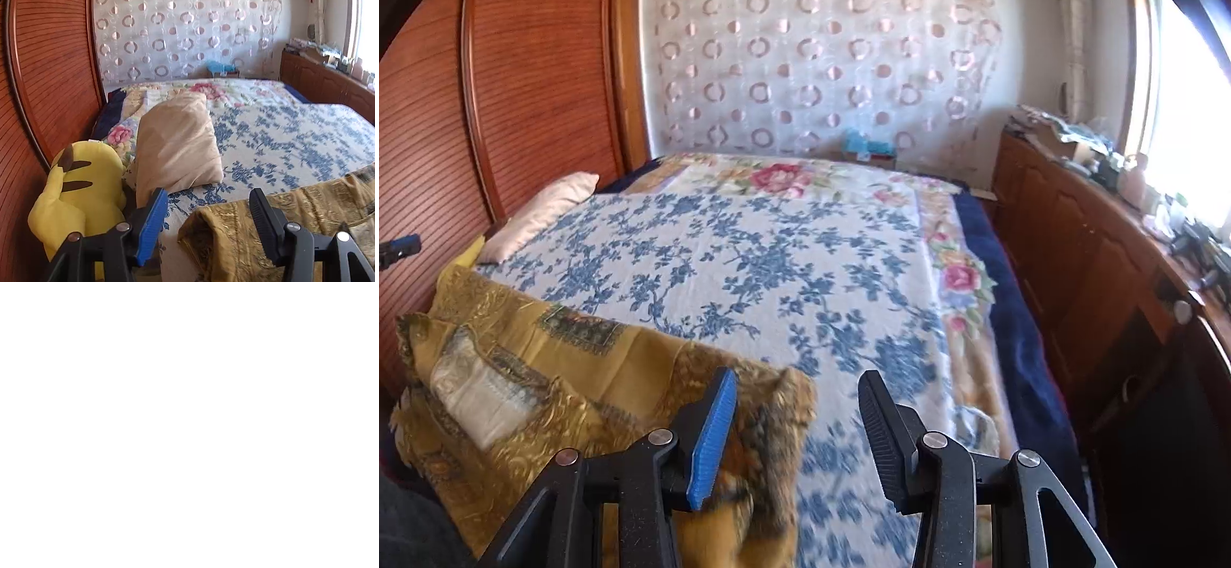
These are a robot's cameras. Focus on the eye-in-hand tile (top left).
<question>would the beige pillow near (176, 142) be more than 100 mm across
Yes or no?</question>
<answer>Yes.</answer>
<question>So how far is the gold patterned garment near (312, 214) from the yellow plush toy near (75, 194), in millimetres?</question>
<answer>457 mm.</answer>
